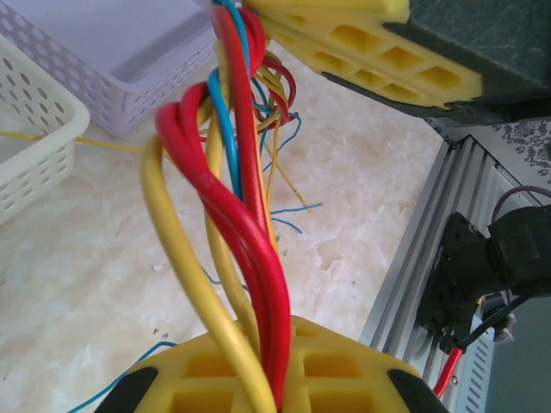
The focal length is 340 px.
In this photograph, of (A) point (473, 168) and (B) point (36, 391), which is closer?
(B) point (36, 391)

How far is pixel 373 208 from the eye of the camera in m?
0.430

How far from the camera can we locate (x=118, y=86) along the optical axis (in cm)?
24.5

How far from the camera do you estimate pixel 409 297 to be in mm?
395

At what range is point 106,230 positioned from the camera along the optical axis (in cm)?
28.0

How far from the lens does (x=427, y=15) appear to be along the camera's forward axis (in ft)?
0.202

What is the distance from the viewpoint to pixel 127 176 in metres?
0.306

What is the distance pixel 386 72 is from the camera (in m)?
0.083

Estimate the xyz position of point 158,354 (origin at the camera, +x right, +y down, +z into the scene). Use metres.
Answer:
(-0.023, 0.030, 0.070)

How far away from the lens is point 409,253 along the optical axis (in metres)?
0.428

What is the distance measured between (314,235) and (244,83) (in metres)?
0.317

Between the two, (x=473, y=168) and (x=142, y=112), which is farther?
(x=473, y=168)

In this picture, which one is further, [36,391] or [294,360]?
[36,391]

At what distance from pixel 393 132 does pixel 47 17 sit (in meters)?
0.458

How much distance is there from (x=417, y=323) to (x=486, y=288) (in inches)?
3.64

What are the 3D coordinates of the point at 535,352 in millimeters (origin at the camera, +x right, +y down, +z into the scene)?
(360, 194, 454)

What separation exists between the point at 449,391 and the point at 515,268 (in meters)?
0.150

